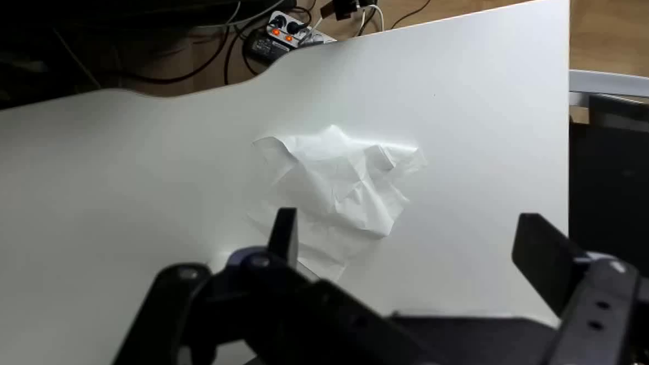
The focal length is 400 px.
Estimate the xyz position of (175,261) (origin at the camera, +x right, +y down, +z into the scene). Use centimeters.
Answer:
(-23.8, 12.6, 65.3)

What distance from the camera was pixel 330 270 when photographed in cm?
71.4

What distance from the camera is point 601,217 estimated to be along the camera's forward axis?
863mm

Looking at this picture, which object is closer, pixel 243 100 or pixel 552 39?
pixel 243 100

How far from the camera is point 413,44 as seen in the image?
2.077 ft

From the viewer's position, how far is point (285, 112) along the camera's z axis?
24.43 inches

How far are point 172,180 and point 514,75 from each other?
586 mm

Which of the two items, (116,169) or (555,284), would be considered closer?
(555,284)

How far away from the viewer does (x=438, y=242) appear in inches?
29.52

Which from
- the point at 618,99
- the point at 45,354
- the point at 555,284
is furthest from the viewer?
the point at 618,99

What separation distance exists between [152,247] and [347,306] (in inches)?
24.31

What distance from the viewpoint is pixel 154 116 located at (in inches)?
23.00

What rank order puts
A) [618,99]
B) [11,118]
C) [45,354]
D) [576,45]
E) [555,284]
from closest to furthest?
[555,284], [11,118], [45,354], [618,99], [576,45]

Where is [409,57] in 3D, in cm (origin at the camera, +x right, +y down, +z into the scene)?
(13.5, -19.8, 63.8)

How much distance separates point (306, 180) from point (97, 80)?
3.160 feet

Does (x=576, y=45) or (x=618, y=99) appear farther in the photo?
(x=576, y=45)

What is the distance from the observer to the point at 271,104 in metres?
0.613

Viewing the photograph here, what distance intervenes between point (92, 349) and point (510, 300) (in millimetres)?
776

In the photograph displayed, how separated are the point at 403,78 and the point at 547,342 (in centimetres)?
60.1

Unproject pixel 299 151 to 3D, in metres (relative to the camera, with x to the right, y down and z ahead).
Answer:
(-0.038, -0.048, 0.623)

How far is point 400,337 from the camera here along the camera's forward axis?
0.077m

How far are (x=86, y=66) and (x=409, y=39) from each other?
3.460 ft

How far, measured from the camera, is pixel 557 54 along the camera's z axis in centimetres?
69.2
